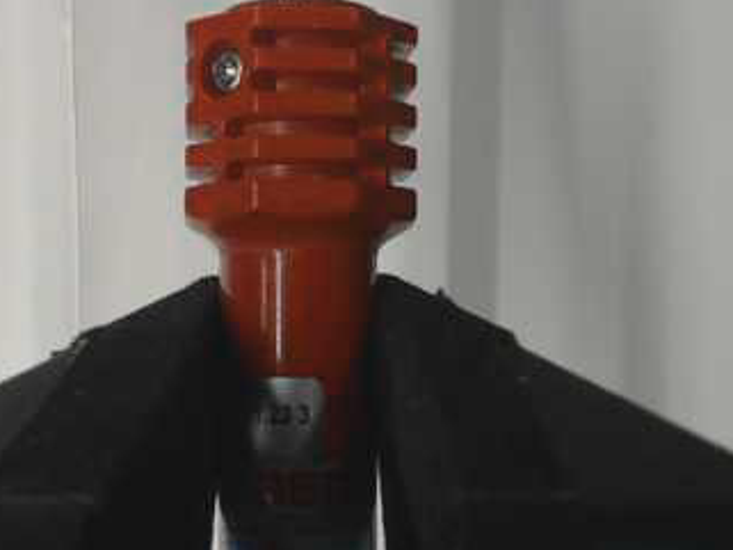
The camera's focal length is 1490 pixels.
Checking: how far is the soldering iron at <293, 156> from my camera right now?
A: 68 millimetres
B: 309 millimetres
C: 145 millimetres

C: 145 millimetres

Give me the depth of the spot at <704, 318>.
A: 95 millimetres
B: 58 millimetres
C: 156 millimetres
D: 256 millimetres

D: 256 millimetres

Give an estimate of the distance between the spot at <170, 313> and the soldering iron at <293, 156>. (Unit: mm)

21 millimetres.

What is the distance between the camera and the spot at <307, 375>?
A: 281 millimetres
B: 78 millimetres
C: 148 millimetres

C: 148 millimetres

